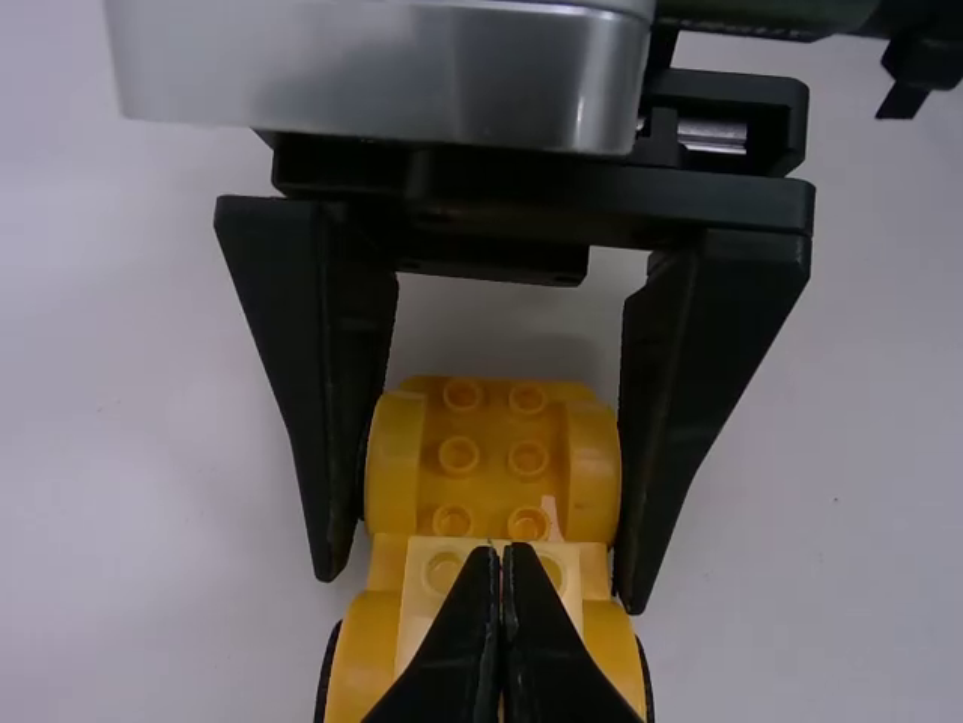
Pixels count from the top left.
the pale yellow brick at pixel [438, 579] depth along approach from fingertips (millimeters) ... 5
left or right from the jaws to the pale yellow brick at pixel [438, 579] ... left
